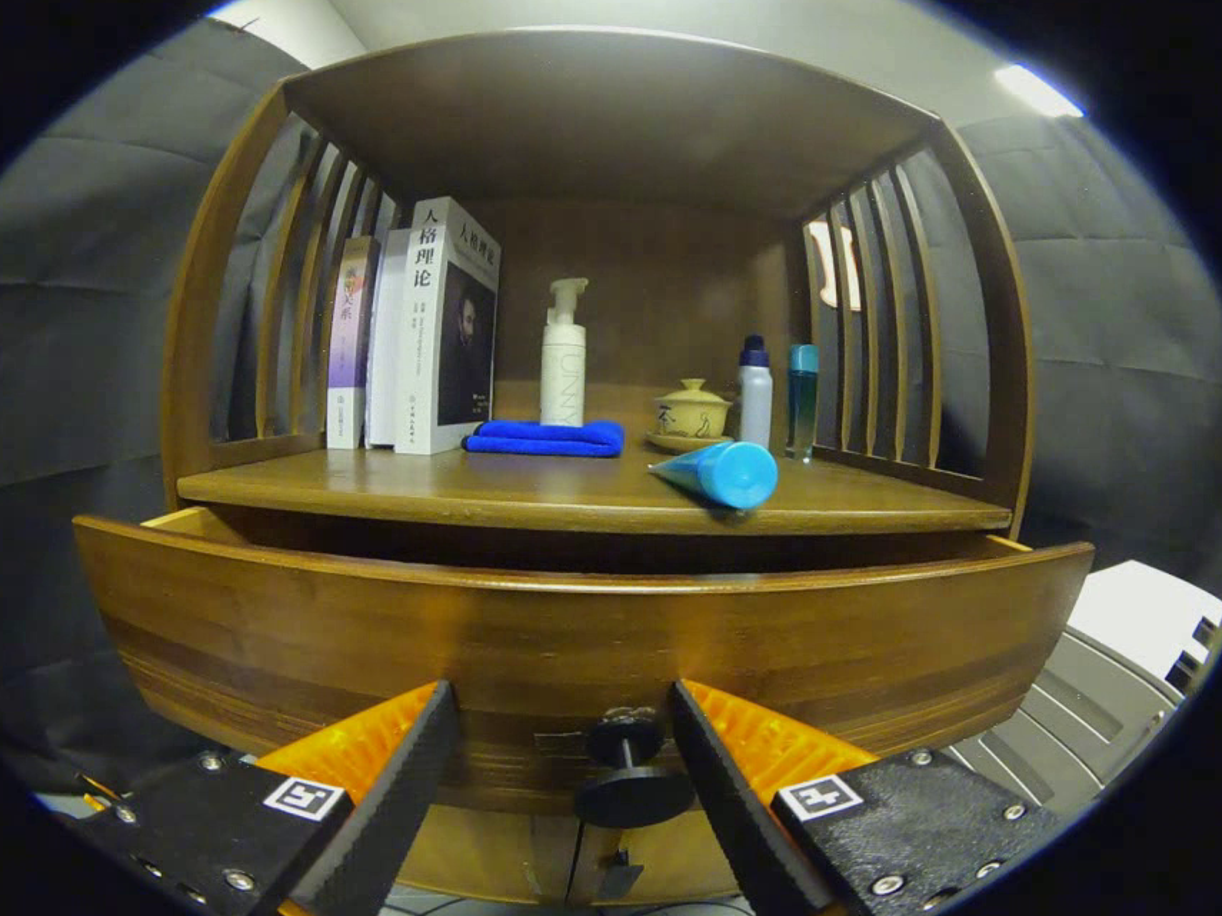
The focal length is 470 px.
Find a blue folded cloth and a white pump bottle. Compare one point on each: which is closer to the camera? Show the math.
Blue folded cloth: pixel (545, 439), depth ≈ 40.0 cm
White pump bottle: pixel (565, 355), depth ≈ 44.9 cm
Compare the depths: 40.0 < 44.9
Closer to the camera: blue folded cloth
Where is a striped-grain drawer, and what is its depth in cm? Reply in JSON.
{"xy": [552, 630], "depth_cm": 13.1}
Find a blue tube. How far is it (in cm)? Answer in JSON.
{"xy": [721, 472], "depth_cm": 19.6}
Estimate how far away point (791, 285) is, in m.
0.506
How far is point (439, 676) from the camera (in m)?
0.134
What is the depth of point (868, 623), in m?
0.130
